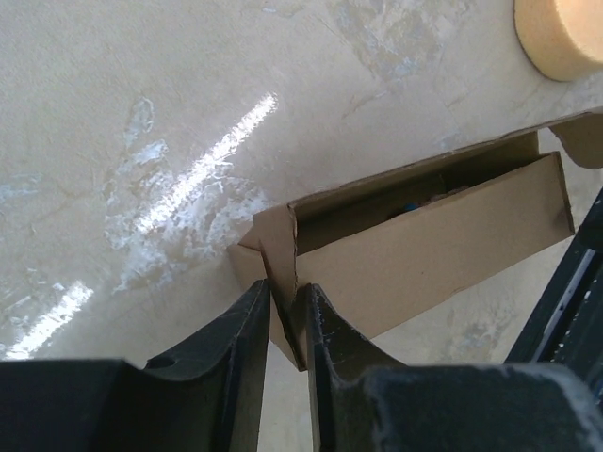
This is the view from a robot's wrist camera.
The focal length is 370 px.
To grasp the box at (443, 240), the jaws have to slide right.
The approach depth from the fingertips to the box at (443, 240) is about 0.031 m.
